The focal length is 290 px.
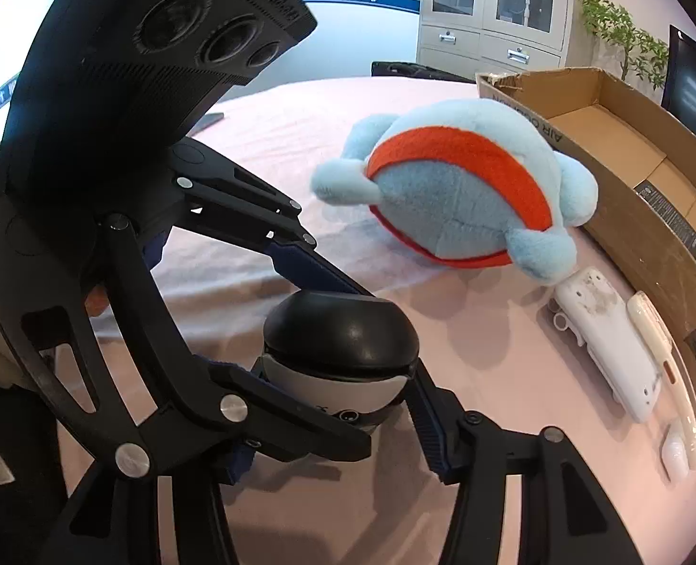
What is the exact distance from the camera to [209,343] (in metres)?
0.135

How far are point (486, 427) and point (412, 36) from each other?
1654 millimetres

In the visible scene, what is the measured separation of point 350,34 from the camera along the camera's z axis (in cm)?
100.2

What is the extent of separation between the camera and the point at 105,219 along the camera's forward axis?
0.066 metres

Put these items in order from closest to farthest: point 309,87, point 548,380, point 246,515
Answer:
point 246,515
point 548,380
point 309,87

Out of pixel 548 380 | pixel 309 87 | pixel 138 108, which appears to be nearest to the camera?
pixel 138 108

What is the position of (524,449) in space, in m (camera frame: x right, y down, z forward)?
(0.053, 0.050, 0.064)

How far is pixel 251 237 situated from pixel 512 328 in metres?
0.144

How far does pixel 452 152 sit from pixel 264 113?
375 mm

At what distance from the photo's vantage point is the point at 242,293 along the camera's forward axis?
0.506 ft

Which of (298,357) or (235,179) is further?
(235,179)

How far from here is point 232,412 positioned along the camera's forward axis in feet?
0.197

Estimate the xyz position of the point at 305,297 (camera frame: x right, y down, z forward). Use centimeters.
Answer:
(-1.5, 0.5, 10.1)

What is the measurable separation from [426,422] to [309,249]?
0.285ft

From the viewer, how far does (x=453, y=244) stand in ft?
0.437

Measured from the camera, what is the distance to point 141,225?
0.254 ft

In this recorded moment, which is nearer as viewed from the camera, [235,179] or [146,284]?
[146,284]

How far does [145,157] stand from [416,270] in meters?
0.152

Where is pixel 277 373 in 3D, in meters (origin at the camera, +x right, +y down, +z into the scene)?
(-0.023, 0.030, 0.092)

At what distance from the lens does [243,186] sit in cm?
12.4

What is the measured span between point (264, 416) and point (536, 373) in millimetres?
134

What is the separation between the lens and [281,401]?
0.071 meters
